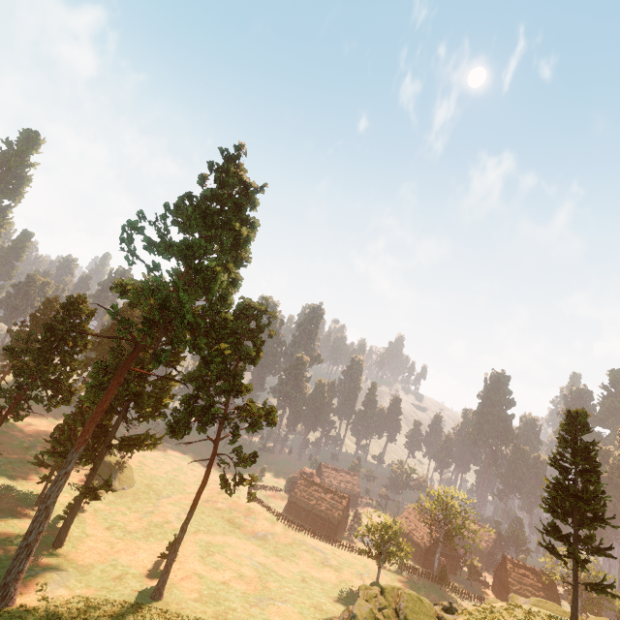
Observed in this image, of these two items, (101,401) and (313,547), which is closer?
(101,401)

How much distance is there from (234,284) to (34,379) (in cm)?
2633

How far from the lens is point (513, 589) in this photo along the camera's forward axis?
56.1m

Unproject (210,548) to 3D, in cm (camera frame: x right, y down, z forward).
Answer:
(-1379, 3317, 4306)

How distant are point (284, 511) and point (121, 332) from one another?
6395 cm

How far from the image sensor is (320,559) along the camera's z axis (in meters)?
50.8

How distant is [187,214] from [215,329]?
12.3 m

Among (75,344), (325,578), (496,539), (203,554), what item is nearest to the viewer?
(75,344)

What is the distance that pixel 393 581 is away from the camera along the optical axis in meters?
51.2

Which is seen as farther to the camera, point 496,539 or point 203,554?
point 496,539

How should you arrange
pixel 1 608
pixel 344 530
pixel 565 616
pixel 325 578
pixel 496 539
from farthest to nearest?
pixel 496 539 → pixel 344 530 → pixel 325 578 → pixel 565 616 → pixel 1 608

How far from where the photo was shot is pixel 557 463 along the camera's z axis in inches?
1071

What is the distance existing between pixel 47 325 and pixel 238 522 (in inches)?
1698

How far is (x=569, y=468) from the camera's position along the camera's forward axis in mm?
27219

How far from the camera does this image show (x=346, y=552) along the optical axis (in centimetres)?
5681

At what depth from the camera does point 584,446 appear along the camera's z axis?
26562mm

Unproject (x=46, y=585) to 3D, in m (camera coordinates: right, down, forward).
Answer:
(-21.46, 22.49, 25.30)

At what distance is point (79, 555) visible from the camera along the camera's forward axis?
3275 centimetres

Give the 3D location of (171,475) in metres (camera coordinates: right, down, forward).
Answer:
(-29.22, 34.97, 65.62)

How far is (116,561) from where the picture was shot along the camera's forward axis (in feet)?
110

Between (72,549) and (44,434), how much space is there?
128ft

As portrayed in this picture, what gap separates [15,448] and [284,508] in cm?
5353

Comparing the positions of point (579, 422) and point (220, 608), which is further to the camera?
point (220, 608)
